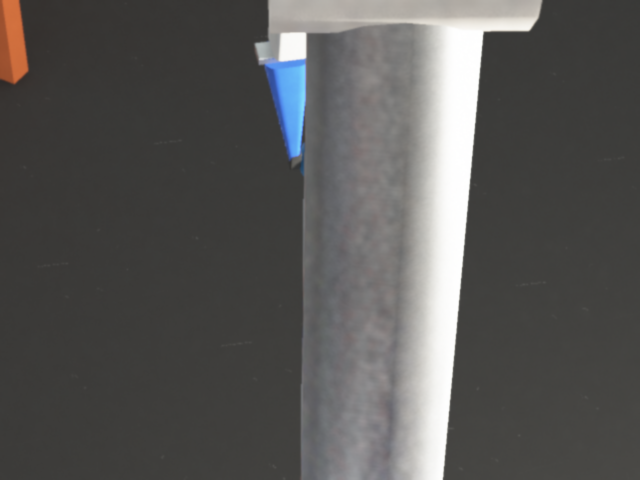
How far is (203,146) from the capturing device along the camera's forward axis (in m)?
2.546

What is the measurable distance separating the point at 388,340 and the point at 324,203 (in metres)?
0.075

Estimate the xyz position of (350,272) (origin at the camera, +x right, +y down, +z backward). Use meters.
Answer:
(0.013, 0.014, -0.725)

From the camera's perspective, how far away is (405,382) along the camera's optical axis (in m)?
0.766

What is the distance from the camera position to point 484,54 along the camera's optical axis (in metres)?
2.718

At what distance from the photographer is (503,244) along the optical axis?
240.8cm

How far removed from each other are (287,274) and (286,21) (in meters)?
1.730

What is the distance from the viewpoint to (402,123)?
67.0cm

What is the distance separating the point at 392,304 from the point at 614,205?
1.786m

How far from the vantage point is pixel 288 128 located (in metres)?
1.190

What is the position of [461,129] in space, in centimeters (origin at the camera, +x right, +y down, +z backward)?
(5.8, -4.5, -69.0)

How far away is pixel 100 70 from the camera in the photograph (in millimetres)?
2671

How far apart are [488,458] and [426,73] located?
1525 mm

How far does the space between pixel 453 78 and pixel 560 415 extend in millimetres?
1568

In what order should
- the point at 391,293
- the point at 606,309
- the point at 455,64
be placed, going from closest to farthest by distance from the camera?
1. the point at 455,64
2. the point at 391,293
3. the point at 606,309

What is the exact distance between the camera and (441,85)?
2.178 ft

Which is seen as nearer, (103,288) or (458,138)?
(458,138)

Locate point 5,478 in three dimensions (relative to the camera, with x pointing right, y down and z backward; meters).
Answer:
(-0.393, 0.298, -2.097)

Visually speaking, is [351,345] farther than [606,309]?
No

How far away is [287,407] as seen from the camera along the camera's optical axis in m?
2.187

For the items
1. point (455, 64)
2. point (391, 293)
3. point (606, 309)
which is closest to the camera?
point (455, 64)

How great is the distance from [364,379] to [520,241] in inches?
65.87
